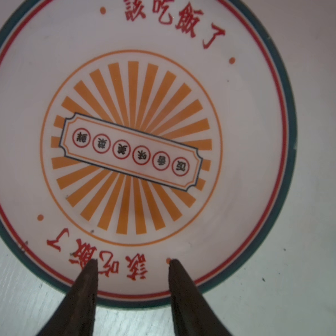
Point (330, 77) and the orange-sunburst plate @ (132, 146) differ in depth, and the closer of them is the orange-sunburst plate @ (132, 146).
Looking through the camera, point (164, 91) is about 5 inches away.
Point (47, 125) has a depth from the camera of 4 inches.
Relative to the camera, point (4, 276) sits at a depth of 4 inches.
In the depth comparison of point (31, 268) and point (319, 203), the closer one is point (31, 268).
